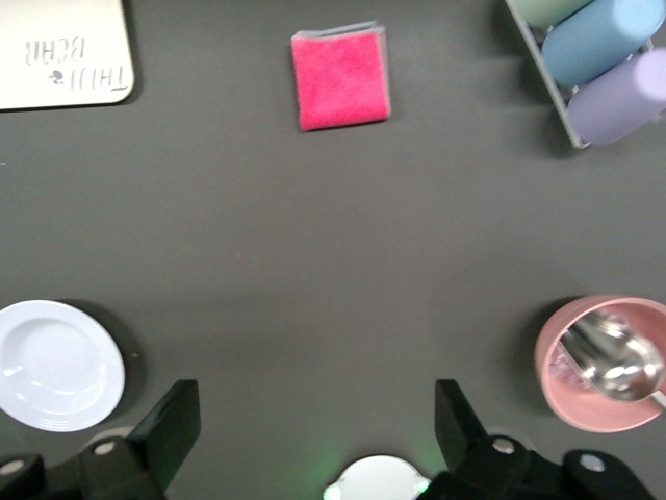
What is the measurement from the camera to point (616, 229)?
58.6 centimetres

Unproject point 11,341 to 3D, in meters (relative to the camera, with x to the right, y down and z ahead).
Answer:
(-0.497, 0.138, 0.612)

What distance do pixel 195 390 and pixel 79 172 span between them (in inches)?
22.04

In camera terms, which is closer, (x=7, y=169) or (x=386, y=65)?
(x=386, y=65)

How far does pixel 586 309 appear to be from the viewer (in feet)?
1.754

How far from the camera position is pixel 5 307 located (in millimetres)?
629

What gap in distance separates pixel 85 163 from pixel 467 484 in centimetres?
65.0

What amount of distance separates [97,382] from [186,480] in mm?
235

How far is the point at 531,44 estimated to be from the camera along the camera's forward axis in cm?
48.6

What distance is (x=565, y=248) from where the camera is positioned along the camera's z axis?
59.4 cm

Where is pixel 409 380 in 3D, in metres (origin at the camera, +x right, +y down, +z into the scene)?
(0.118, 0.208, 0.647)

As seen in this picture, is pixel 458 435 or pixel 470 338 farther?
pixel 470 338

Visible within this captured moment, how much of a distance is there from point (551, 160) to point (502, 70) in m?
0.143

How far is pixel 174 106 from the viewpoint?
0.555m

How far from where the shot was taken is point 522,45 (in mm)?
530

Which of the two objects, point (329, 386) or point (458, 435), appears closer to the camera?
point (458, 435)

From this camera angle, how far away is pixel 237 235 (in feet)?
1.956
